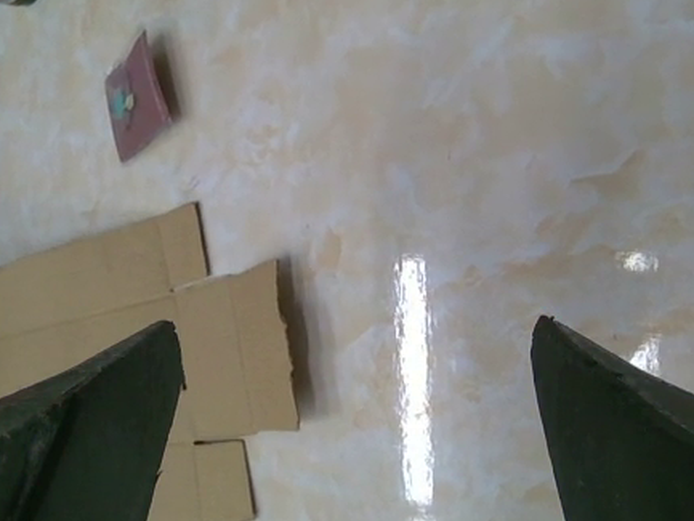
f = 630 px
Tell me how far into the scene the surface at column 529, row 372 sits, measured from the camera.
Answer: 254 mm
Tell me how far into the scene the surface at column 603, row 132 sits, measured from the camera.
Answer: 232 mm
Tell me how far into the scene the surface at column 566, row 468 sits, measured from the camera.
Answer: 123 mm
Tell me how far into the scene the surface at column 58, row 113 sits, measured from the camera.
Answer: 467 mm
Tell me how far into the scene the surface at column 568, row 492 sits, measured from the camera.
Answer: 122 mm
